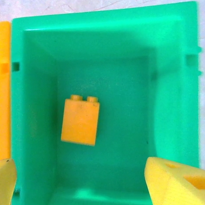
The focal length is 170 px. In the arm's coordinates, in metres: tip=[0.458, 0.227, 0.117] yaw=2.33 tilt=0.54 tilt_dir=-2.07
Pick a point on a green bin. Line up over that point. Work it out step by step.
Green bin: pixel (37, 106)
Where the gripper would land: (92, 145)
Error right in the picture ≈ -0.043 m
Error up in the picture ≈ 0.035 m
Picture right, in the arm's axes = (cos(yaw), sin(yaw)) = (cos(2.33), sin(2.33)) = (-0.688, 0.725)
Picture up, in the arm's axes = (-sin(yaw), cos(yaw)) = (-0.725, -0.688)
Move = error right × picture right + error up × picture up = -0.043 × (-0.688, 0.725) + 0.035 × (-0.725, -0.688) = (0.004, -0.055) m
Goal = tip + move = (0.458, 0.227) + (0.004, -0.055) = (0.462, 0.172) m
Length of the move = √(0.004² + (-0.055)²) = 0.055 m
Lined up before moving (within 0.02 m)? 0.055 ≥ 0.02, so no
